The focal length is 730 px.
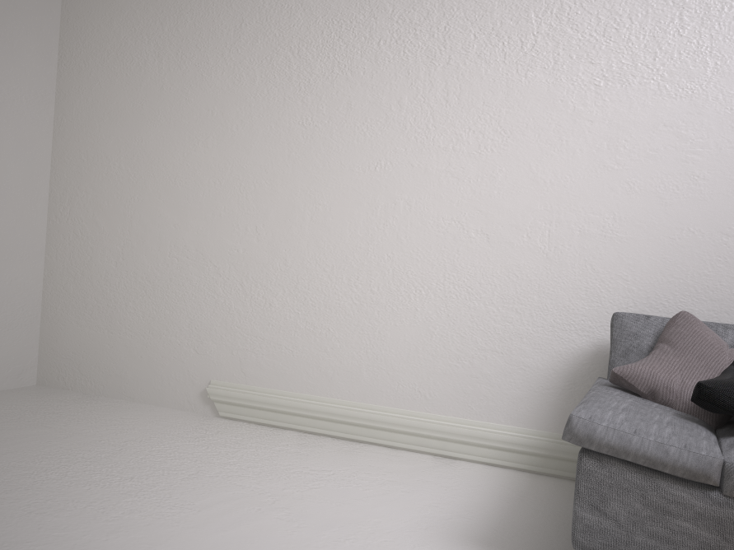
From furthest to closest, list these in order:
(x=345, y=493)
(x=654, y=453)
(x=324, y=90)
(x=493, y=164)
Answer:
(x=324, y=90) > (x=493, y=164) > (x=345, y=493) > (x=654, y=453)

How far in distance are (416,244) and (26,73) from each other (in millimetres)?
2483

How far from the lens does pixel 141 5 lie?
412cm

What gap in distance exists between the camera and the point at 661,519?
198cm

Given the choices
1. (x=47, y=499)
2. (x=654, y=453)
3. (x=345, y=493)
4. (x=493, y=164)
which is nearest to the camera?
(x=654, y=453)

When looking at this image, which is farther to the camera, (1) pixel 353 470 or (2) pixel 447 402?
(2) pixel 447 402

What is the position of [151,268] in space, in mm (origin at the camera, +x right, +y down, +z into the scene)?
(-1195, -35, 4082)

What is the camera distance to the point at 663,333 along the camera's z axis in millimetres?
2677

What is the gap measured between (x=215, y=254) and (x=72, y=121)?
4.19 feet

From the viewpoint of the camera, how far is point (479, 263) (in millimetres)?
3355

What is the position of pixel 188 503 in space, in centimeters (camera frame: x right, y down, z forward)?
(-63, 80, 259)

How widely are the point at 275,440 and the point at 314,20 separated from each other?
2.10m

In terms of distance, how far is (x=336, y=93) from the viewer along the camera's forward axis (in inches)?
143

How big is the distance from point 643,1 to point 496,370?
173 centimetres

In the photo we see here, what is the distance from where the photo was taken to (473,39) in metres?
3.37

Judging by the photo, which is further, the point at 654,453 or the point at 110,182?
the point at 110,182

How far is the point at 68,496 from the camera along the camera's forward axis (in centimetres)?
259

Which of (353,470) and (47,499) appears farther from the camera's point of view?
(353,470)

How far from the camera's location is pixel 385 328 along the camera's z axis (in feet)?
11.6

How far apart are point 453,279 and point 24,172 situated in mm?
2571

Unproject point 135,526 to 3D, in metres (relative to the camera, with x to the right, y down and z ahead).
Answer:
(-0.74, 0.80, 2.35)

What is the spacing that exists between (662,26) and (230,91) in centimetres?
215

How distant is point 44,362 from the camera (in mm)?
4389
